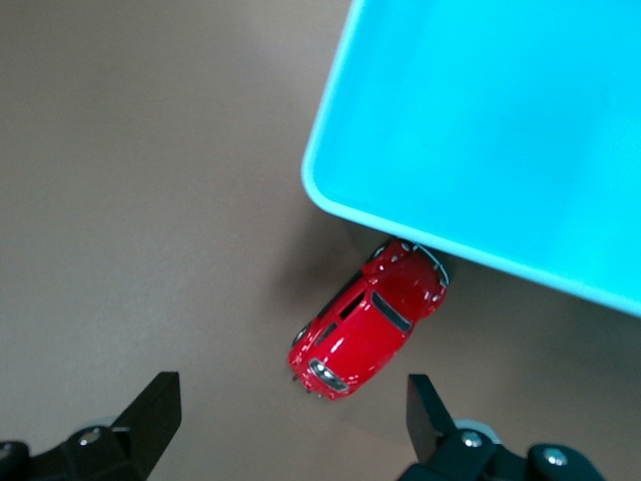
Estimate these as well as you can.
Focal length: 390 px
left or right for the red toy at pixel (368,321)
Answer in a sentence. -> In the photo, the red toy at pixel (368,321) is found to the right of the gripper.
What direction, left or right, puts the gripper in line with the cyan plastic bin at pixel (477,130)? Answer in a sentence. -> With respect to the fingers, the cyan plastic bin at pixel (477,130) is located on the right.
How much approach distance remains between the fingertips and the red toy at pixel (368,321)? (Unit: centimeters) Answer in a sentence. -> In the pointing direction, the distance still to close between the jaws and the red toy at pixel (368,321) is 5.4cm.
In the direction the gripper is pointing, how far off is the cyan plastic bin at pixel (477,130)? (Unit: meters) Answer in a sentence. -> Projected onto the approach axis, the distance from the fingertips to the cyan plastic bin at pixel (477,130) comes to 0.087m.
